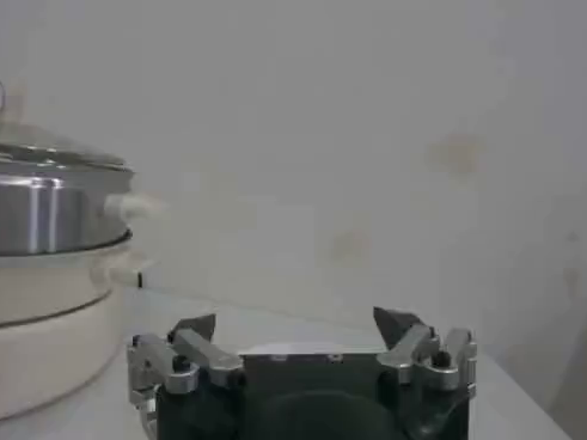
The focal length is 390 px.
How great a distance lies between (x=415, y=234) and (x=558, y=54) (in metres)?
0.35

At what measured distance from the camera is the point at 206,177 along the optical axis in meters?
0.68

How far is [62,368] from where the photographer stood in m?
0.35

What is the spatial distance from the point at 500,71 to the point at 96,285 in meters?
0.64

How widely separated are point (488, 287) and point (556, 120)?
0.28 meters

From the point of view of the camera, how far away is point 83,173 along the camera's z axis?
0.34 metres

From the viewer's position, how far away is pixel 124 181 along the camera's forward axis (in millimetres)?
390

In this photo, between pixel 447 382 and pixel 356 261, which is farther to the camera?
pixel 356 261

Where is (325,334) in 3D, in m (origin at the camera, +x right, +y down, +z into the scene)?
(0.052, 0.185, 0.633)

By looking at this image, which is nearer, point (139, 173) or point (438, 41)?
point (438, 41)

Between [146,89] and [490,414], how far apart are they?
0.70m

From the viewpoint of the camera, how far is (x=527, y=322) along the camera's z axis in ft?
2.17

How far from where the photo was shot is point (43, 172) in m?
0.31

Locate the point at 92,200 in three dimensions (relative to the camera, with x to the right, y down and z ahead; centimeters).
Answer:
(-18.6, -1.8, 35.2)

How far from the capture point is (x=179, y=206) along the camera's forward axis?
691 mm

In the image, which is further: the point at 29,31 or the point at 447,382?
the point at 29,31

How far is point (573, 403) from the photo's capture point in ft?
2.21

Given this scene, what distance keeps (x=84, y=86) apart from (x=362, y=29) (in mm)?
493

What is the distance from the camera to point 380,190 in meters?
0.66

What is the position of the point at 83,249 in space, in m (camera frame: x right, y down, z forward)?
(-0.193, 0.027, 0.347)

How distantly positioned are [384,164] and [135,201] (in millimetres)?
418
